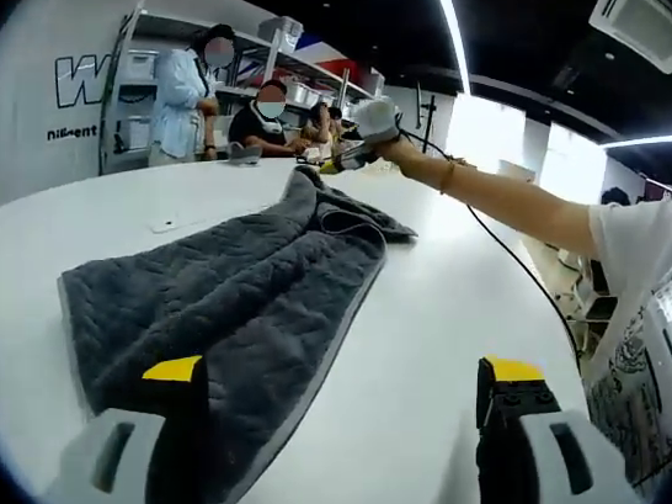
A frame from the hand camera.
How far off is the dark grey quilted towel @ (232, 302) from the white table @ (433, 351)?
(A) 70.7 centimetres
(B) 141.7 centimetres
(C) 17.6 centimetres
(D) 35.3 centimetres
=> (C)
Which is the more distant of the surface at (460, 132) and the dark grey quilted towel @ (232, 302)?
(A) the dark grey quilted towel @ (232, 302)
(B) the surface at (460, 132)
=> (B)
How far would I have to move to get from the surface at (460, 132) to the surface at (537, 295) in a straight line?
(A) 595.4 centimetres
(B) 862.2 centimetres
(C) 1248.3 centimetres
=> (A)
Which one's nearer, the surface at (537, 295) or the white table @ (433, 351)?
(A) the white table @ (433, 351)
(B) the surface at (537, 295)
=> (A)
Is the surface at (449, 369) or is the surface at (142, 170) the farther one from the camera?
(A) the surface at (449, 369)
(B) the surface at (142, 170)
=> (B)
Please compute the straight-line distance between the surface at (480, 248) and the surface at (216, 434).
(A) 34.5 centimetres
(B) 21.2 centimetres
(C) 56.1 centimetres
(D) 91.2 centimetres
=> (C)
